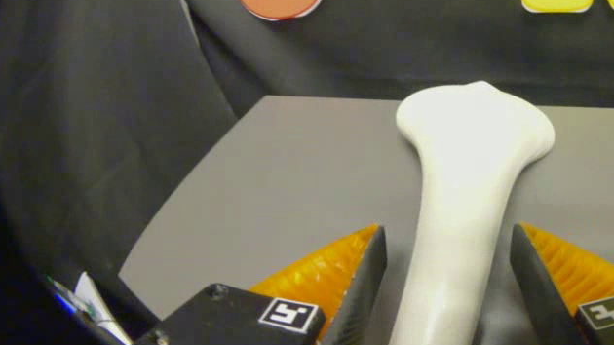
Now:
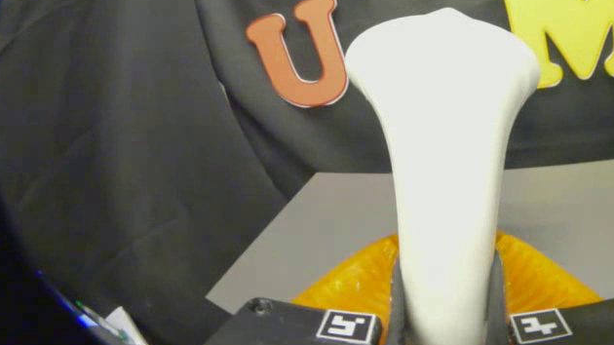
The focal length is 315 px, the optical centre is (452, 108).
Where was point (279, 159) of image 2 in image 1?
[241, 82]
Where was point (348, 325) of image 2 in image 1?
on the gripper
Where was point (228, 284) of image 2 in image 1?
[147, 258]
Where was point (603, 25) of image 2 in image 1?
out of view
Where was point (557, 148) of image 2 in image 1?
[571, 91]
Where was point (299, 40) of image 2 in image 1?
out of view
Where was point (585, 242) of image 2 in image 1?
out of view
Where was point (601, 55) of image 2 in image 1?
out of view
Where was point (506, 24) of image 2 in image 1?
out of view
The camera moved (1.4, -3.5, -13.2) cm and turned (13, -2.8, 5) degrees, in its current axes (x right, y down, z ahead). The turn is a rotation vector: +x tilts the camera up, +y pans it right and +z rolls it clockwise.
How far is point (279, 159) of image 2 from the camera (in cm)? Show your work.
In image 1: (241, 82)
Lens distortion: too large to triangulate
Estimated depth ≈ 81.9 cm
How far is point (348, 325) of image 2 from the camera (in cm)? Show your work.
In image 1: it moves with the camera, so can't triangulate
Estimated depth ≈ 5.6 cm
